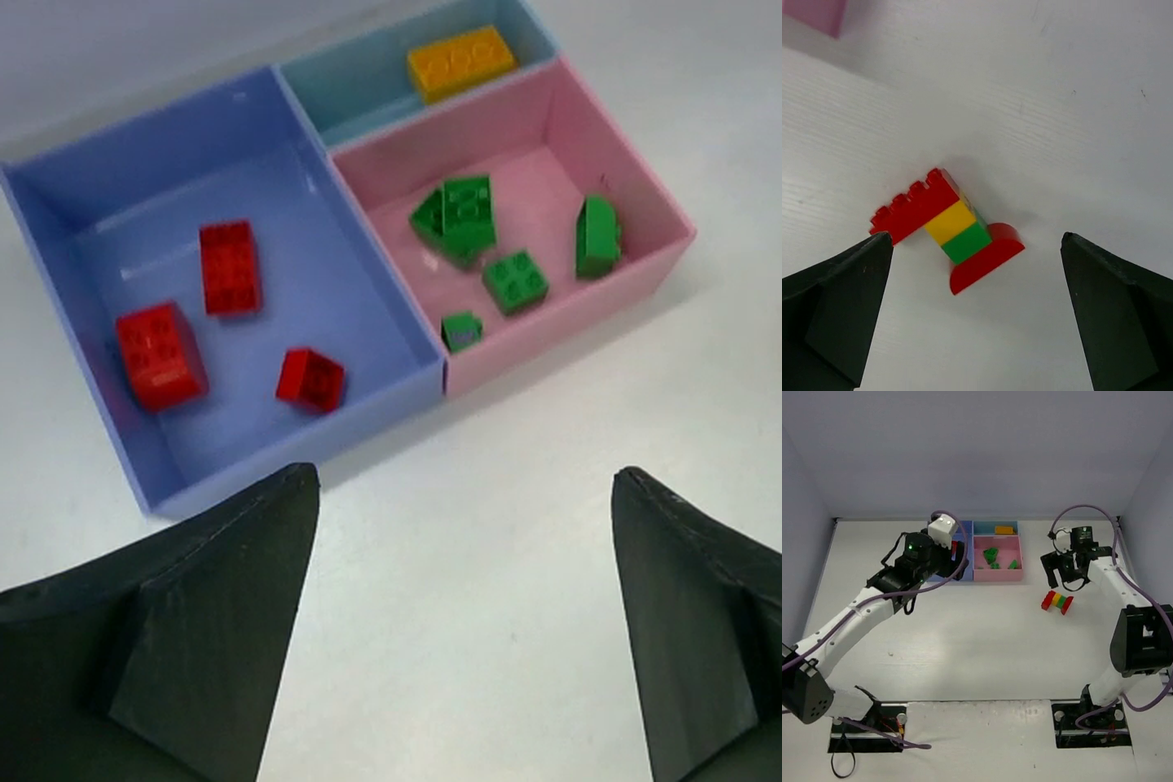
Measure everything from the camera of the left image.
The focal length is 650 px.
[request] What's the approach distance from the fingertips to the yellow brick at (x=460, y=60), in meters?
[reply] The yellow brick at (x=460, y=60) is 0.362 m ahead.
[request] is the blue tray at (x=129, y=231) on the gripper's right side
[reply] no
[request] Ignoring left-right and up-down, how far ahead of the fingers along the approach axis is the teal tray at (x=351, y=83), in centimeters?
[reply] Roughly 35.6 cm ahead of the tips.
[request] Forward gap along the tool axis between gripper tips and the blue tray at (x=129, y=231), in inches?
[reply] 10.9 in forward.
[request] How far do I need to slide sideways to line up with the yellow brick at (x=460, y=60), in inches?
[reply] Best guess: 0.5 in to the left.
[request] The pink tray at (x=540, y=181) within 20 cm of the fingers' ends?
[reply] no
